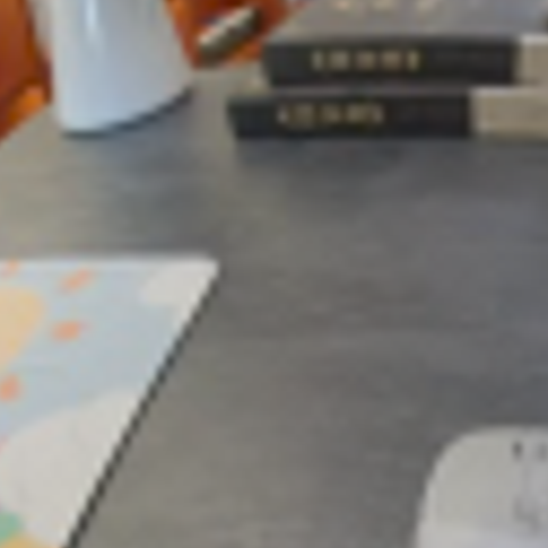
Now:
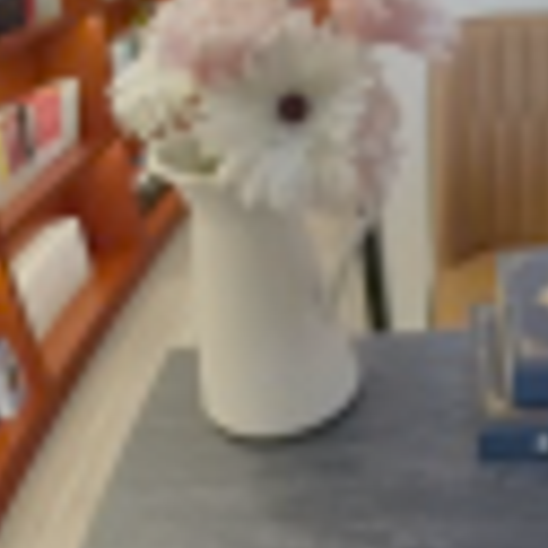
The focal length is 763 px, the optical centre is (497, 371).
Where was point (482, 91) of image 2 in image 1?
out of view
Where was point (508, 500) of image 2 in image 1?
[234, 163]
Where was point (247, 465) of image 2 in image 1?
[60, 149]
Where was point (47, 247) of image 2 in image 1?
hidden
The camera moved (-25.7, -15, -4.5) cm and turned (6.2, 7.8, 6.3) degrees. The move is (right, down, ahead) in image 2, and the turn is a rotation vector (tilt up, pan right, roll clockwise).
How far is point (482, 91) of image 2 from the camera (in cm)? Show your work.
Match in image 1: out of view, so can't triangulate
Depth ≈ 129.1 cm
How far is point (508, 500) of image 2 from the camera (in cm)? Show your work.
Match in image 1: (234, 163)
Lens distortion: too large to triangulate
Depth ≈ 50.0 cm
